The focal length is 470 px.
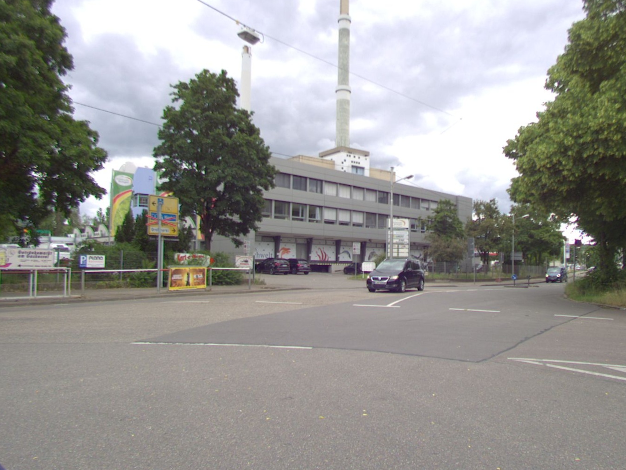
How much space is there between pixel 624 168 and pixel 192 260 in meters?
19.1

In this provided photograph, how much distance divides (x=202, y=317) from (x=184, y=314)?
70 centimetres

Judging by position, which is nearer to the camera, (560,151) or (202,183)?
(560,151)

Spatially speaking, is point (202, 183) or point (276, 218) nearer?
point (202, 183)

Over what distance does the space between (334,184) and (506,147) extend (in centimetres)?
3228

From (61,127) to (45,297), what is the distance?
6.75m

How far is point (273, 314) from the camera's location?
12.0 metres

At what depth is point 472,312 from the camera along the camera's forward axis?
521 inches

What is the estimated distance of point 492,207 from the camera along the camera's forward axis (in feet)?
187

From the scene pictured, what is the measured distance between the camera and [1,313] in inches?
505

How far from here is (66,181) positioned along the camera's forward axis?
1928 cm

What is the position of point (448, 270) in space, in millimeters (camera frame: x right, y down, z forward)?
(14043, 3576, 47152)

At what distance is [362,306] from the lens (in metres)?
14.7

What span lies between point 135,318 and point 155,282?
11745 mm

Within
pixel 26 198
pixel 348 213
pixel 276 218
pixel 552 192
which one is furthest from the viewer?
pixel 348 213

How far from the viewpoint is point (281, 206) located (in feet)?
180

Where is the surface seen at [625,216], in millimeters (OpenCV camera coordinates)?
(14629, -858, 20533)

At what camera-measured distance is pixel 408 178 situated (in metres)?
36.5

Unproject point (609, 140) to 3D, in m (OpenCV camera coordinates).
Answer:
(9.67, -2.99, 14.36)

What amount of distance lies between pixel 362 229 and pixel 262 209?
35716mm

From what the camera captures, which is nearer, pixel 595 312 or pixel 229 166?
pixel 595 312

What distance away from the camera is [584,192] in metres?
17.8

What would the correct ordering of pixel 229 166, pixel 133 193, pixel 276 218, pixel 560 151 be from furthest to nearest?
1. pixel 276 218
2. pixel 133 193
3. pixel 229 166
4. pixel 560 151
